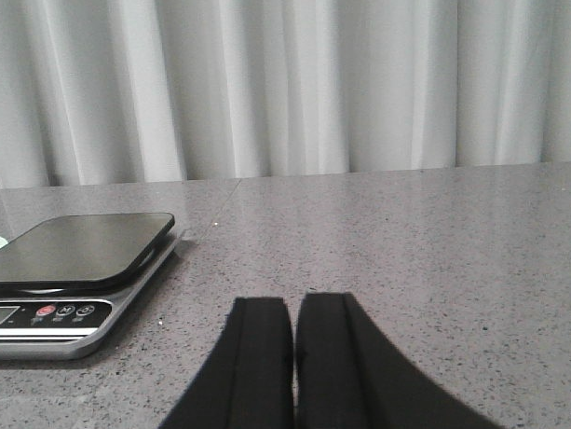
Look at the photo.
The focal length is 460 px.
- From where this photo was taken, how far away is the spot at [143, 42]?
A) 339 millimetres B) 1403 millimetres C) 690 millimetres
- C
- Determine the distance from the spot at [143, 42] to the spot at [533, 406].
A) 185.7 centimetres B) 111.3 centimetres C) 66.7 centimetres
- C
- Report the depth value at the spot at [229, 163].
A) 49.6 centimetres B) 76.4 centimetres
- B
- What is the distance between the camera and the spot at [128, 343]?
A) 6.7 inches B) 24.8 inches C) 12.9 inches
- C
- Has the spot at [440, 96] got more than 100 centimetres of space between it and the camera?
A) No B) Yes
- A
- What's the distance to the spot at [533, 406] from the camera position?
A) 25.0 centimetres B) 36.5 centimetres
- A
